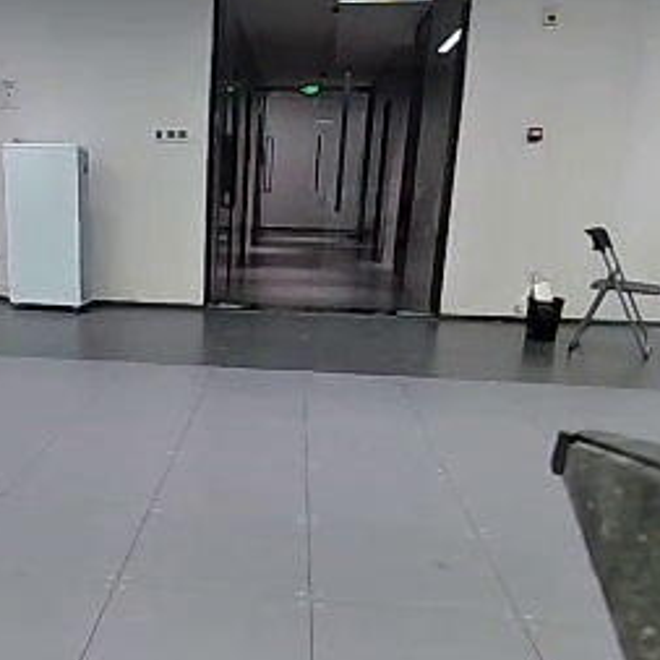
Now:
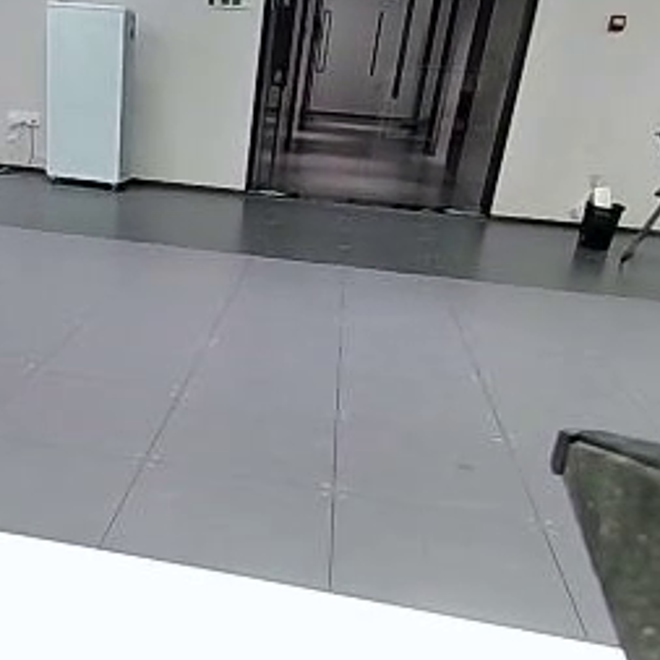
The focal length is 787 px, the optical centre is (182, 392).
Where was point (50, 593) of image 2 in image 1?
out of view
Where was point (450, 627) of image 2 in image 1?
out of view
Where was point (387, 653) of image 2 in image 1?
out of view
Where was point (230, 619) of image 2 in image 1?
out of view
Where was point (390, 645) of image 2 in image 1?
out of view
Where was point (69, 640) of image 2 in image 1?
out of view
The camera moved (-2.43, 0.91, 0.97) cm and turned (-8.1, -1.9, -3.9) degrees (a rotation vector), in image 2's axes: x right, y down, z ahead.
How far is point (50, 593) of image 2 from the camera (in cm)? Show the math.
In image 1: out of view, so can't triangulate
Depth by eye ≈ 40.1 cm
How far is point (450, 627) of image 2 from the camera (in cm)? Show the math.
In image 1: out of view, so can't triangulate
Depth by eye ≈ 39.9 cm
